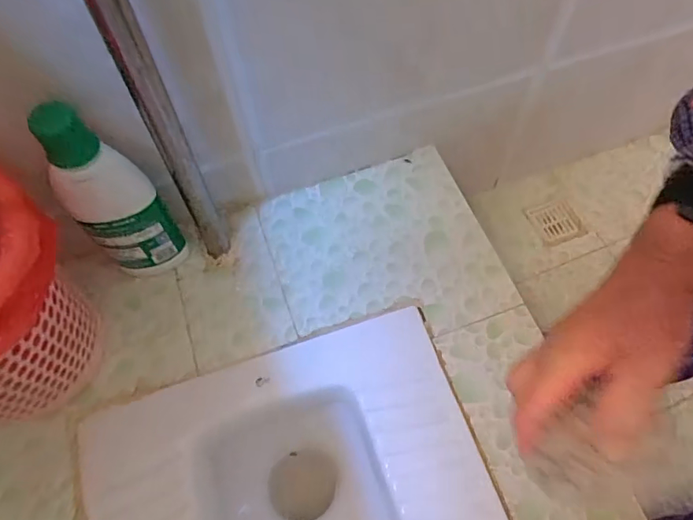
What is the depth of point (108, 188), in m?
0.49
